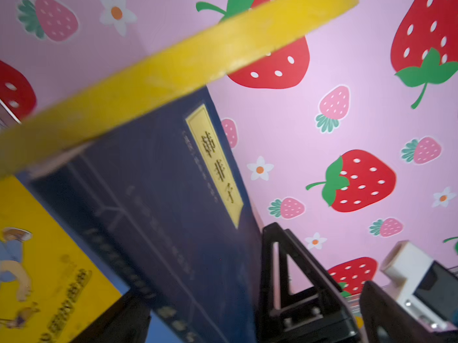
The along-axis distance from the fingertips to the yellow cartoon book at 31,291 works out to 0.088 meters.
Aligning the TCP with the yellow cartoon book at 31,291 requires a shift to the left.
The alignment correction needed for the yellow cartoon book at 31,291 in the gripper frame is 0.229 meters to the left and 0.118 meters down.
